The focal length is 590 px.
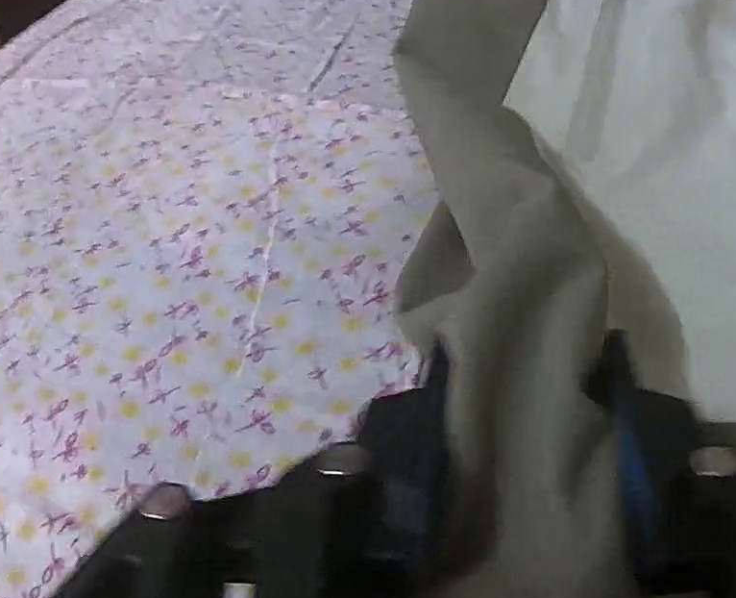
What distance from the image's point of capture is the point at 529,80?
0.20 meters

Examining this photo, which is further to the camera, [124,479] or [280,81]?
[280,81]

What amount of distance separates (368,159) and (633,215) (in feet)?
0.30

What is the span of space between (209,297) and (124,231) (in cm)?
4.5

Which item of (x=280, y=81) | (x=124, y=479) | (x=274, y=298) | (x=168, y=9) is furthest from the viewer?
(x=168, y=9)

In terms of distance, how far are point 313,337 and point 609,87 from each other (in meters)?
0.14

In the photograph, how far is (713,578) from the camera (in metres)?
0.06

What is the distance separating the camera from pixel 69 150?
0.692ft

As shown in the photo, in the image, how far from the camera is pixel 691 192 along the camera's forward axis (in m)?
0.17

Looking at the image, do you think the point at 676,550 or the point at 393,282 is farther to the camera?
the point at 393,282

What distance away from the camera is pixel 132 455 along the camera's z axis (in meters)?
0.13

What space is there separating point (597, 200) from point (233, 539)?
0.14m

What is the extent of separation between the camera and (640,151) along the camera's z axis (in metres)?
0.18

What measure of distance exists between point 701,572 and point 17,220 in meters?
0.22

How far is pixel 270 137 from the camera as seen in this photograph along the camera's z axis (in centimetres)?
21.0

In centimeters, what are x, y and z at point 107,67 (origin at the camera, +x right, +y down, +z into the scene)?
(-13.3, -10.2, 25.4)

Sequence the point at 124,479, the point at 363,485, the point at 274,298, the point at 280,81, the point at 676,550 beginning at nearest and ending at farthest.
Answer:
the point at 676,550, the point at 363,485, the point at 124,479, the point at 274,298, the point at 280,81

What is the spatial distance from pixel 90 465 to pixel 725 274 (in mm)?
178

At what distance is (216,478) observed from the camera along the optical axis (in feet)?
0.42

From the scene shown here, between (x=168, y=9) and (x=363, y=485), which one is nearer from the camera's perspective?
(x=363, y=485)

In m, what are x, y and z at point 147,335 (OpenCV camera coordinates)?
(-0.061, 0.011, 0.154)

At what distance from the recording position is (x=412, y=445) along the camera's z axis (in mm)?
90

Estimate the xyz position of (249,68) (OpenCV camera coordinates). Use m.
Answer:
(-0.056, -0.098, 0.246)
